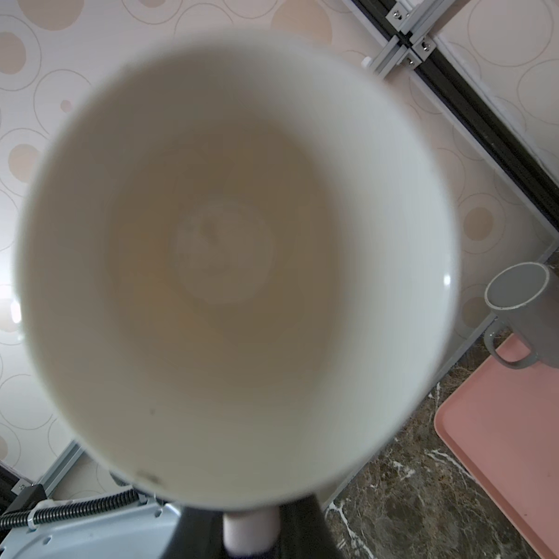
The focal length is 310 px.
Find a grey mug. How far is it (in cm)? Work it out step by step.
Location: (547, 315)
Opposite edges: (547, 265), (547, 364)
Size in the image = 364 - 265 = 99 px
Physical size ~ 13.0 cm
Depth = focal length * physical size / size in the image = 310 * 13.0 / 99 = 40.7 cm
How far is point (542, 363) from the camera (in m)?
0.42
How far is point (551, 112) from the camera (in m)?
0.46
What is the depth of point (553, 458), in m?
0.36
